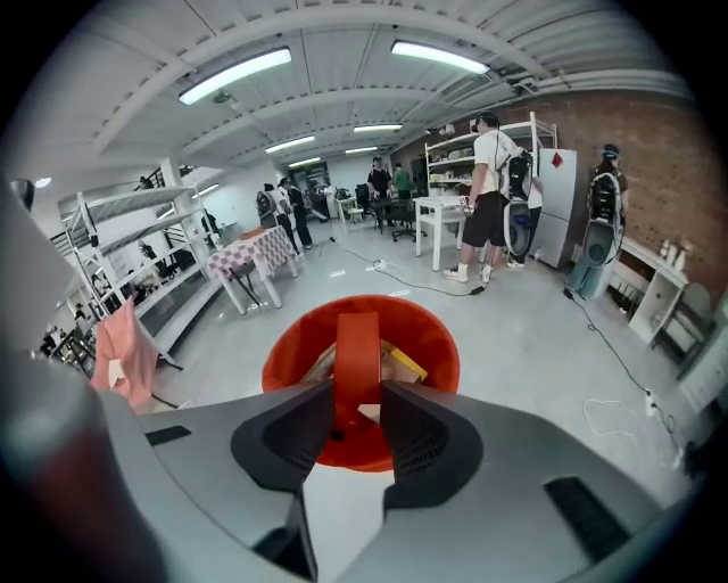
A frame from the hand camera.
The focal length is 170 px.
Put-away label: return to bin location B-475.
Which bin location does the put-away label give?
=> The label gives bin location B-475.
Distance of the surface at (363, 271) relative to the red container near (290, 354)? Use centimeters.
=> 199.5
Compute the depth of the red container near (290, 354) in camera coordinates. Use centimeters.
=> 18.5
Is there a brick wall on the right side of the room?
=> Yes, there is a brick wall on the right.
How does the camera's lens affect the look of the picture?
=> The picture has a wide fisheye distortion, with curved lines and dark corners.
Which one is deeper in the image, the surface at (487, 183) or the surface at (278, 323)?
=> surface at (278, 323)
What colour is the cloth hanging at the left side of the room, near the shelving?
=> Pink
